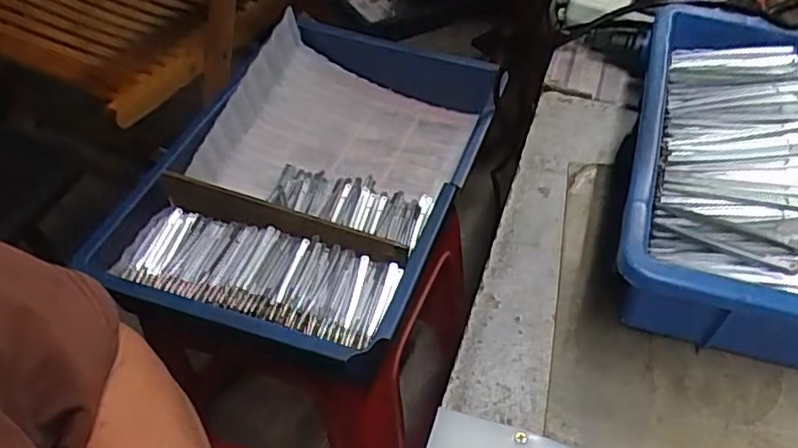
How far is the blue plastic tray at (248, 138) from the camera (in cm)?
65.4
